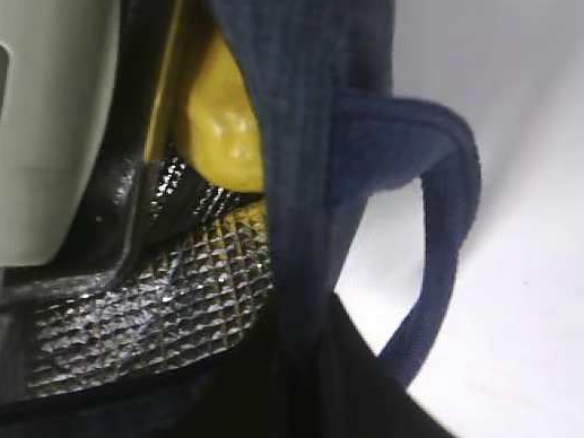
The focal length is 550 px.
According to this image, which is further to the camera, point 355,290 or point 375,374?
point 355,290

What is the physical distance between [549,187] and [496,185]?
0.020 metres

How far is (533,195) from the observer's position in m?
0.221

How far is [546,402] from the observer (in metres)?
0.238

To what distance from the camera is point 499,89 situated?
8.55 inches

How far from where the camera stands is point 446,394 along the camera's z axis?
0.251 metres

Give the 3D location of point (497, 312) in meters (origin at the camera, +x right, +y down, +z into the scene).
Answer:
(0.088, 0.040, 0.236)

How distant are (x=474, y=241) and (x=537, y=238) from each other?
0.024 metres

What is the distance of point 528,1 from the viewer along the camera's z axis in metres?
0.207

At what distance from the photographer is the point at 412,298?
246 mm

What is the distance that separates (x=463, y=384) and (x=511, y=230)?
73 millimetres

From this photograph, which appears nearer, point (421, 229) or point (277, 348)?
point (277, 348)

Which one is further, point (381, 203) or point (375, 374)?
point (381, 203)

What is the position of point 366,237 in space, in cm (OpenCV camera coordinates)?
(3.3, 0.8, 24.7)

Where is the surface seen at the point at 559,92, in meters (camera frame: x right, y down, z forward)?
(0.103, -0.049, 0.211)

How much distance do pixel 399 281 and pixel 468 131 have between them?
0.243ft

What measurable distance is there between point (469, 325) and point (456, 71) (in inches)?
4.25

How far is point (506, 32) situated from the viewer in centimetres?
21.2

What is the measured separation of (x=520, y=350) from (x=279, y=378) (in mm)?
184

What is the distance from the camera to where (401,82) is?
228 mm

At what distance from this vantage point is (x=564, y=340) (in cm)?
23.0
